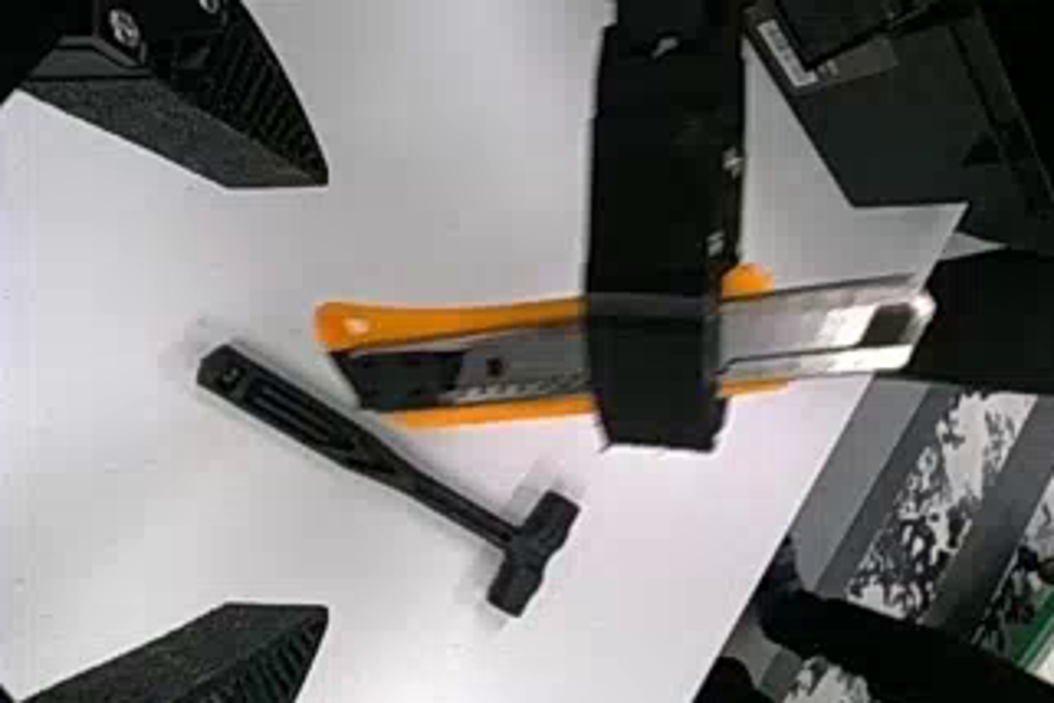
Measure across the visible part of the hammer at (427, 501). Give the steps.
True size ≈ 18.4 cm
Edges: (218, 396), (547, 561)
Apparent size = √((547 - 218)² + (561 - 396)²) = 368 px
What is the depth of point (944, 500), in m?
2.084
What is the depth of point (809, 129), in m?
0.490
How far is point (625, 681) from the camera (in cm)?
46.4
